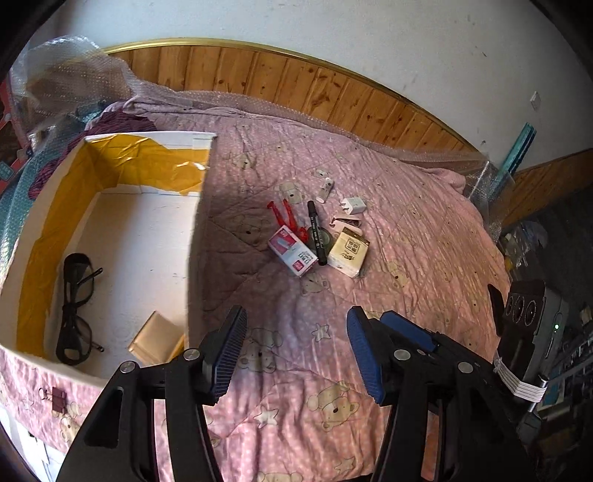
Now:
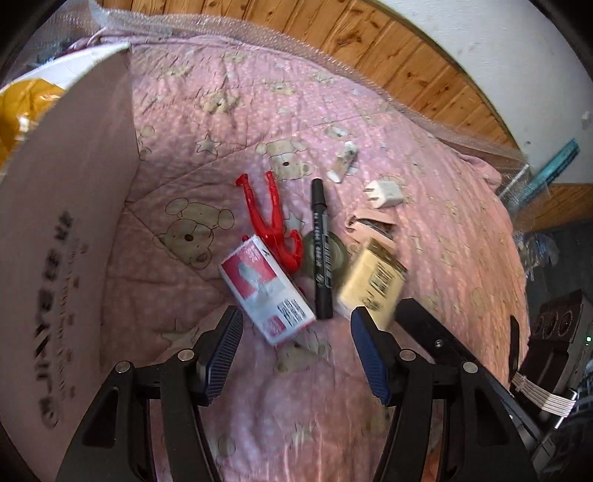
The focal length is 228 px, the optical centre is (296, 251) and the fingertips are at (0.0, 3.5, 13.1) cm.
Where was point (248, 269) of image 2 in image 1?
[282, 240]
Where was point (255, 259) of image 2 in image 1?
[285, 235]
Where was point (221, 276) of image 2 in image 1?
[269, 246]
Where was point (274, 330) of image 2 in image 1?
[298, 268]
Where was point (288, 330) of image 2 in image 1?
[305, 266]
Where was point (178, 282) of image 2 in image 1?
[247, 251]
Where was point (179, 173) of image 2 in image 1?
[235, 203]
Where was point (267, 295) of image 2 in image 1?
[292, 251]
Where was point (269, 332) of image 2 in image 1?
[296, 269]
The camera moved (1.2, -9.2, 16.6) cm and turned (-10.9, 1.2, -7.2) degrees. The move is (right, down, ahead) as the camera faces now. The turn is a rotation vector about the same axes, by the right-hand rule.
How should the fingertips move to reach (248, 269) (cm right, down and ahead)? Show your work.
In image 1: (282, 240)
Lens distortion: small
With the camera's turn undone = (282, 240) rotated by (10.9, -1.2, 7.2) degrees = (281, 194)
Disparity in y = 194 − 269 = -75 px
Pixels from centre = 194 − 251 = -57 px
Depth = (focal length × move down − pixels from centre × move ahead) / disparity = (228 × (-9.2) − (-57) × 16.6) / (-75) = (-2097.6 − (-946.2)) / (-75) = -1151.4 / (-75) = 15.4 cm
Right of the camera = (x − centre x) × depth / focal length = (248 − 296) × 15.4 / 228 = -3.2 cm
Down from the camera = (y − centre y) × depth / focal length = (269 − 251) × 15.4 / 228 = 1.2 cm
Offset = (right, down, depth) − fingertips = (-3.2, 1.2, 15.4) − (0.0, 3.5, 13.1) = (-3.2, -2.3, 2.3) cm
Would the fingertips close on that exact spot? no
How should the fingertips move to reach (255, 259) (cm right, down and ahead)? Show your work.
In image 1: (285, 235)
Lens distortion: small
With the camera's turn undone = (285, 235) rotated by (10.9, -1.2, 7.2) degrees = (285, 189)
Disparity in y = 189 − 259 = -70 px
Pixels from centre = 189 − 251 = -62 px
Depth = (focal length × move down − pixels from centre × move ahead) / disparity = (228 × (-9.2) − (-62) × 16.6) / (-70) = (-2097.6 − (-1029.2)) / (-70) = -1068.4 / (-70) = 15.3 cm
Right of the camera = (x − centre x) × depth / focal length = (255 − 296) × 15.3 / 228 = -2.8 cm
Down from the camera = (y − centre y) × depth / focal length = (259 − 251) × 15.3 / 228 = 0.5 cm
Offset = (right, down, depth) − fingertips = (-2.8, 0.5, 15.3) − (0.0, 3.5, 13.1) = (-2.8, -3.0, 2.2) cm
Would the fingertips close on that exact spot? no
